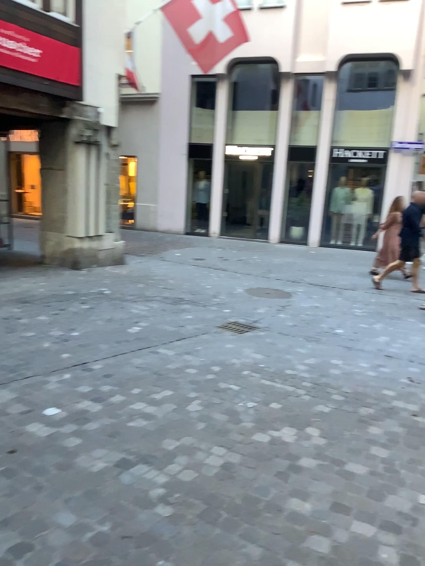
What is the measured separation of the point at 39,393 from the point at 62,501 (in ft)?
3.95

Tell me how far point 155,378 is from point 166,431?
839 mm

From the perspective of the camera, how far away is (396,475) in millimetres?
2434

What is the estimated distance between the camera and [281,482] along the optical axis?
89.7 inches

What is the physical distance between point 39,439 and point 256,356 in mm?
2205

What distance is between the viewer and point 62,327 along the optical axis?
15.1ft

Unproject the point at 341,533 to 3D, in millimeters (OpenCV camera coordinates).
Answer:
(536, 1064, 1950)

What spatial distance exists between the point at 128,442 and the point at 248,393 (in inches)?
43.0

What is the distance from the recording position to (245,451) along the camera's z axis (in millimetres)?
2549

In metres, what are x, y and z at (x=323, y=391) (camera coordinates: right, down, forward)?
(0.84, 0.87, 3.55)

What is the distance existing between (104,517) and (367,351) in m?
3.42

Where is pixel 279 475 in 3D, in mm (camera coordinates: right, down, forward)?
(334, 988, 2336)

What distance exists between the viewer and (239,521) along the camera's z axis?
1.96 m

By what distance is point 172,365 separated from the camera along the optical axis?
3840mm

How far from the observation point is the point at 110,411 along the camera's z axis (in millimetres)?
2896

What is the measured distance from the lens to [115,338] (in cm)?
441

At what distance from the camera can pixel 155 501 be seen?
2.05 meters
